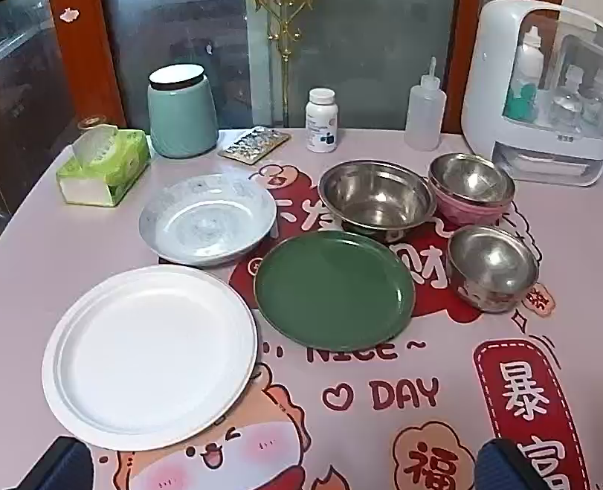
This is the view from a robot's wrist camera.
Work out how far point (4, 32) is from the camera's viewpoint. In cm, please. 68 cm from the camera.
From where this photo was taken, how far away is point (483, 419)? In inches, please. Its depth is about 16 in.
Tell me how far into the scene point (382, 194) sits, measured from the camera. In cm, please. Close to 62 cm.
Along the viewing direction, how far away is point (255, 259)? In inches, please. Roughly 22 in.
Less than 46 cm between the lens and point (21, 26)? no
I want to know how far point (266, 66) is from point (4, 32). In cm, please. approx 52 cm
